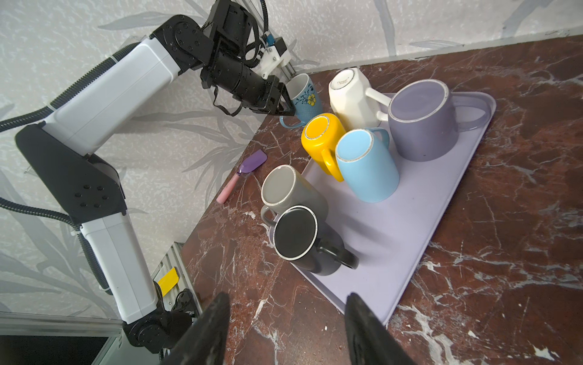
Query: Can the camera see the blue flowered mug right now?
Result: Yes
Query: Can you tell how far the surface at x=127, y=280 is from the camera (millimeters)? Roughly is fine. Don't use digits.
Result: Three hundred forty-two millimetres
Query: The surface at x=322, y=119 vs the purple spatula: is the first one farther from the camera?
Result: No
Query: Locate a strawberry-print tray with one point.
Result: Can't see any strawberry-print tray
Query: Straight-line distance, the surface at x=89, y=116 to the surface at x=317, y=258 (millimeters)? Roughly is fine. Don't use digits.
Result: Three hundred fifty-five millimetres
